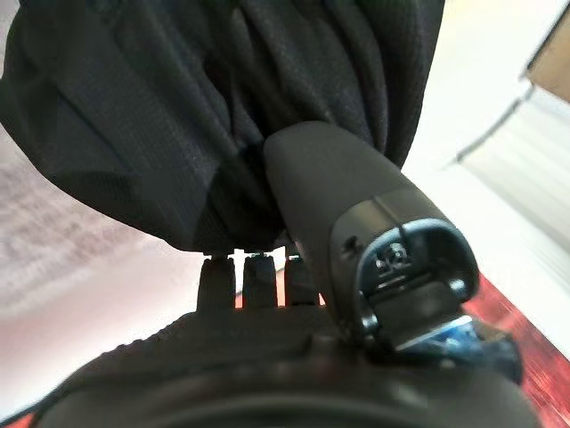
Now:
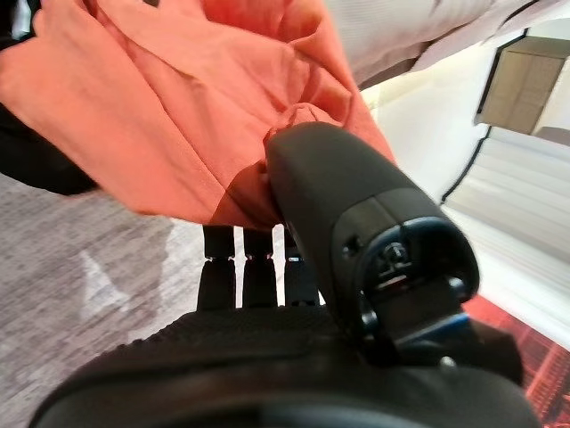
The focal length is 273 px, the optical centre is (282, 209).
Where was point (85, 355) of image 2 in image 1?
[99, 237]
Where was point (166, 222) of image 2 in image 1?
hidden
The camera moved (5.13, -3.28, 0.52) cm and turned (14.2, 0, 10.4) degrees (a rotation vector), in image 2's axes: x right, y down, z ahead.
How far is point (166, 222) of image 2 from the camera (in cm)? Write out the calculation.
Same point in image 1: hidden, so can't triangulate
Estimated depth ≈ 90.8 cm
